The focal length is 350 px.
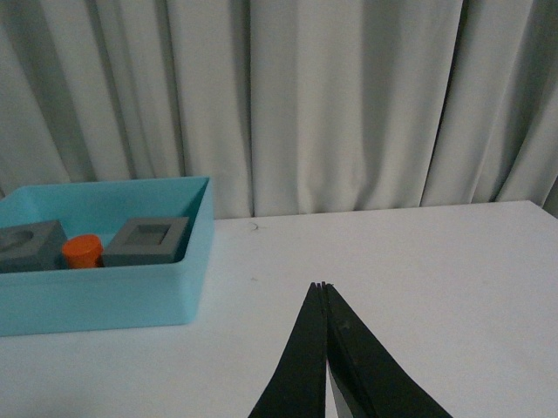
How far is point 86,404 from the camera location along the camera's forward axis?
1.155ft

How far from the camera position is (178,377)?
37.7 cm

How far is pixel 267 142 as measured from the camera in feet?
1.860

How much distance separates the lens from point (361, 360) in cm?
6.8

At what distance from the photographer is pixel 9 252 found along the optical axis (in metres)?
0.435

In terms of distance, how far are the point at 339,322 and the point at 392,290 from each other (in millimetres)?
435

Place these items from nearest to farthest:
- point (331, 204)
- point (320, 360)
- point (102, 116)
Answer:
point (320, 360), point (102, 116), point (331, 204)

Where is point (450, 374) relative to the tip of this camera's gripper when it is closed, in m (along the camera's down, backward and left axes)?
(0.152, -0.269, -0.176)

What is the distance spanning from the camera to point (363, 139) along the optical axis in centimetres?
60.0

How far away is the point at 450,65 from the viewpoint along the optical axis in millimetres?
516

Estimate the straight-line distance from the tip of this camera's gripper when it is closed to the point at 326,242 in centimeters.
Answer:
48.6

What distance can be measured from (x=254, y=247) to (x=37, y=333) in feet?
1.028

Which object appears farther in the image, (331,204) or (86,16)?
(331,204)

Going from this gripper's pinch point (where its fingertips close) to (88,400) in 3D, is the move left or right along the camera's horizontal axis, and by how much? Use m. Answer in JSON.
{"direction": "left", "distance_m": 0.205}

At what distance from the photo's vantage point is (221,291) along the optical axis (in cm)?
49.1

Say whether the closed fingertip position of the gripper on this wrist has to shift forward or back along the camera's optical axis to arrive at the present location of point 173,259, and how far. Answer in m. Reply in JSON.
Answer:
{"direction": "forward", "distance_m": 0.336}

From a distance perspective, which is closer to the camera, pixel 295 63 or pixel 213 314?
pixel 213 314

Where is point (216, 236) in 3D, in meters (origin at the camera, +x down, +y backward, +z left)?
(0.040, -0.605, 0.109)

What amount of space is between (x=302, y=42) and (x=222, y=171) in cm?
24.4

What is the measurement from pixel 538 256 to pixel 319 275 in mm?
344

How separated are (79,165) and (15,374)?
34.3 centimetres

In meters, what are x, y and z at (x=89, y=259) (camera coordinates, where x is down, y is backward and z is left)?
(0.060, -0.443, 0.244)

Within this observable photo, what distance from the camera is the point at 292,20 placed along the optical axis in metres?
0.472

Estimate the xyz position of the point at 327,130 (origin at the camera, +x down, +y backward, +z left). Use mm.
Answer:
(-138, -579, -80)

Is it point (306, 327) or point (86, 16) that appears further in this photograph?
point (86, 16)

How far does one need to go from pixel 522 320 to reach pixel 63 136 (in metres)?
0.723

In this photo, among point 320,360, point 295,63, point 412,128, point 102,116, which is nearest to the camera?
point 320,360
